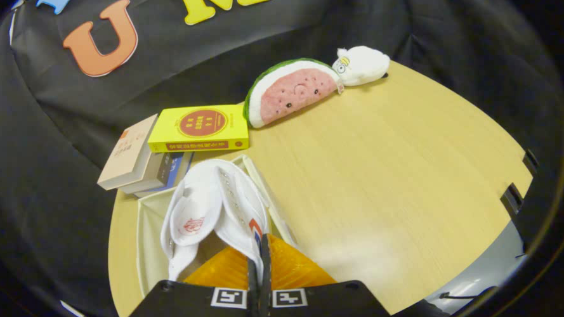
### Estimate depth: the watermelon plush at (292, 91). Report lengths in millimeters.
Around 500mm

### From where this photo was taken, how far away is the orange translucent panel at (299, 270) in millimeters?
Around 94mm

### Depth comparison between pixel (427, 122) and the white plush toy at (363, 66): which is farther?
The white plush toy at (363, 66)

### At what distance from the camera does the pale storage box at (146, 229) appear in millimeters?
Around 238mm

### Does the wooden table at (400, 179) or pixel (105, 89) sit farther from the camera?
Pixel (105, 89)

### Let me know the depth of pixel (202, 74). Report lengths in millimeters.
Around 641mm

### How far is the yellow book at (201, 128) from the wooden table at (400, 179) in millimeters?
Around 478mm

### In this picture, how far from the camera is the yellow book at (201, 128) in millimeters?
Around 493mm

